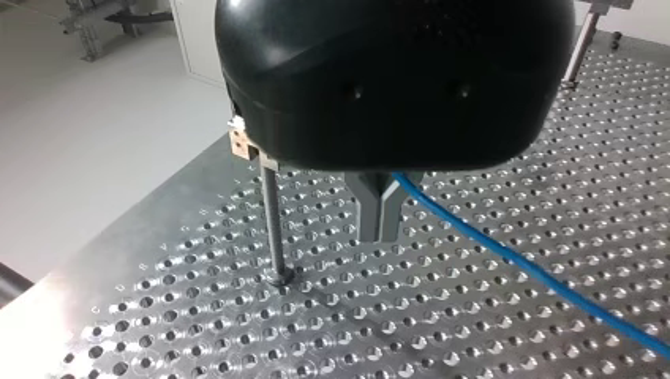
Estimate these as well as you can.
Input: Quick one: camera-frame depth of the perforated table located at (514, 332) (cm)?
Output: 30 cm
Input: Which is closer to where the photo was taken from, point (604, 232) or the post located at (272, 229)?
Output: the post located at (272, 229)
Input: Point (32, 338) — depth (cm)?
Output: 29 cm
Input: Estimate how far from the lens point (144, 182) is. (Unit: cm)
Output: 139 cm
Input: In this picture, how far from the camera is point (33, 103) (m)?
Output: 1.66 m
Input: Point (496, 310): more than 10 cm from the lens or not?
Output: yes
